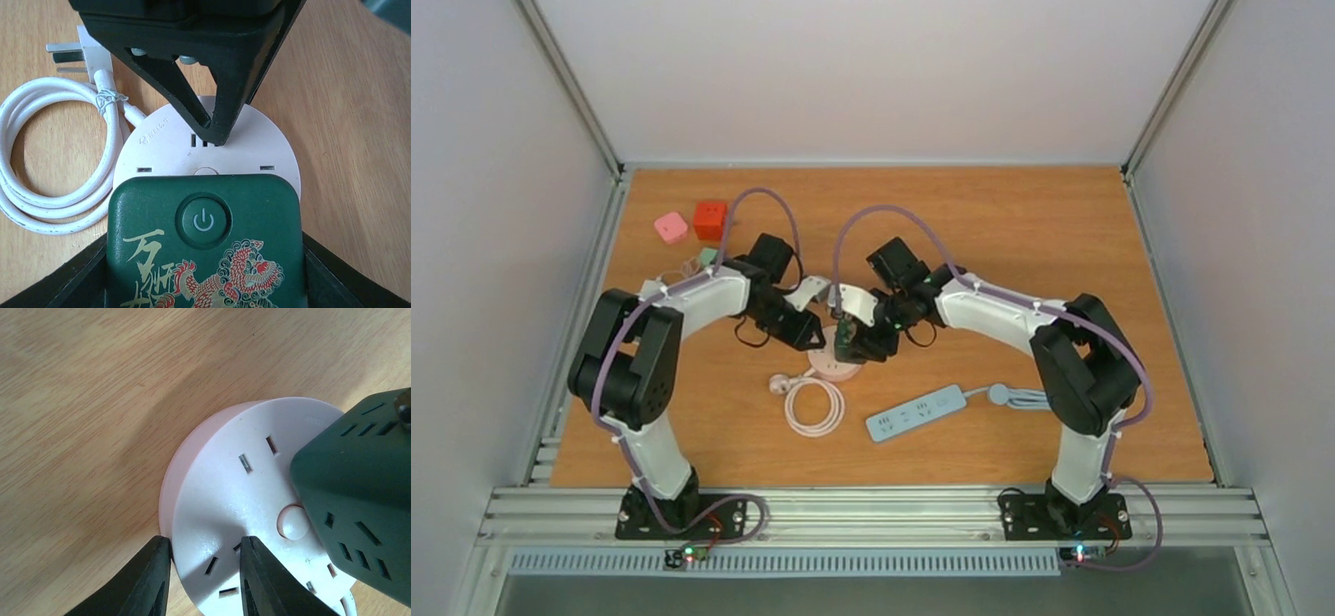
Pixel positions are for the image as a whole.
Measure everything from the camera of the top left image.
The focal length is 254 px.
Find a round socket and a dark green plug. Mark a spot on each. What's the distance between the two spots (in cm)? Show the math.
Round socket: at (270, 151), depth ≈ 13.4 cm
Dark green plug: at (204, 244), depth ≈ 6.9 cm
Offset in the image plane ≈ 4.3 cm
Depth offset = 13.4 − 6.9 = 6.5 cm
Straight-line distance = √(offset in the image plane² + depth offset²) = √(4.3² + 6.5²) = 7.8 cm
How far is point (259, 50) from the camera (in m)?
0.067
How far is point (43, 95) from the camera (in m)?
0.177
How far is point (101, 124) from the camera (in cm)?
18.0
